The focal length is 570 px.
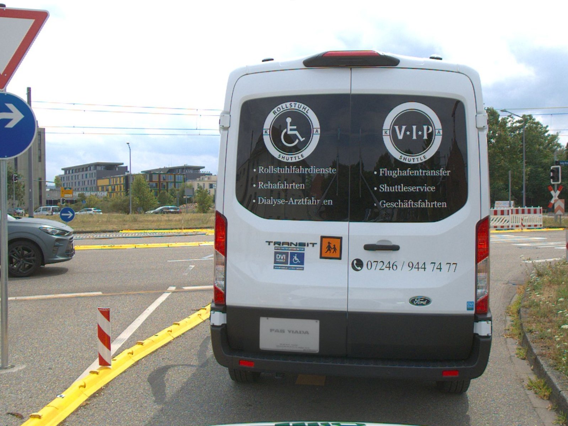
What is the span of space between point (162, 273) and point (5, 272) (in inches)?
120

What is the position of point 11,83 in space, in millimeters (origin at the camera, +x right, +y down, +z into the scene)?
(-2528, -1143, 5331)

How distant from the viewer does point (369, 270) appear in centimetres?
379

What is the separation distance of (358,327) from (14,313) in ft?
19.8

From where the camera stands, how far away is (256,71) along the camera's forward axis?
403 cm

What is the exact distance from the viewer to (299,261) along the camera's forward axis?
12.8 ft

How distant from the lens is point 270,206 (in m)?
4.02

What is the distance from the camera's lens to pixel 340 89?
3.91 meters

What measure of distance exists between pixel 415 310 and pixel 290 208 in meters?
1.05

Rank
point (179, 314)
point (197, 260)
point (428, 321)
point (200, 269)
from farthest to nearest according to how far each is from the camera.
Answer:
point (197, 260) > point (200, 269) > point (179, 314) > point (428, 321)

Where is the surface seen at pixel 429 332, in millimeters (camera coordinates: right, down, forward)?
(940, 741, 3709)

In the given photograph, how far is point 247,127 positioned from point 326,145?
22.7 inches

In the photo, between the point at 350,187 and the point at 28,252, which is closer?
the point at 350,187

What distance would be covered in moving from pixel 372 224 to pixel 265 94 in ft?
3.73

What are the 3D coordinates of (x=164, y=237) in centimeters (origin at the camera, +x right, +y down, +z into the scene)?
(-467, 92, 2259)

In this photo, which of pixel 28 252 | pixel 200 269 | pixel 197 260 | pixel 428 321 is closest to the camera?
pixel 428 321

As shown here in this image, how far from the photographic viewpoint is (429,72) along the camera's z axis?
386 centimetres

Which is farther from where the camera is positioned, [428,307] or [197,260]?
[197,260]

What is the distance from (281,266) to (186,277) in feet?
26.5

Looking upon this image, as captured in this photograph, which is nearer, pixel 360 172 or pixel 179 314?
pixel 360 172

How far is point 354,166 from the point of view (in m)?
3.79

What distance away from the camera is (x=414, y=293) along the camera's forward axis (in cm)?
371

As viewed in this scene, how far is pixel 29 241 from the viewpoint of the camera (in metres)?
11.6
